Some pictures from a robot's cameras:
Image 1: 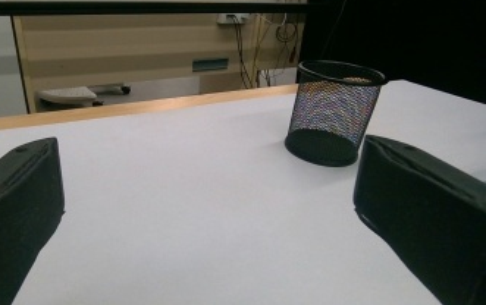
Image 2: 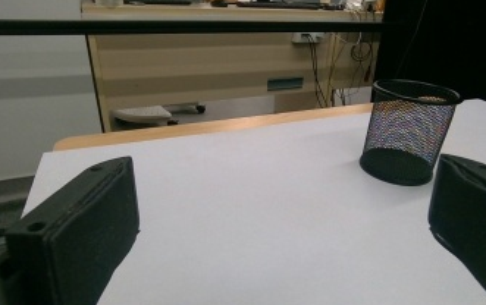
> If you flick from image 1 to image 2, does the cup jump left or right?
Right
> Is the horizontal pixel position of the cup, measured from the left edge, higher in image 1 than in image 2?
No
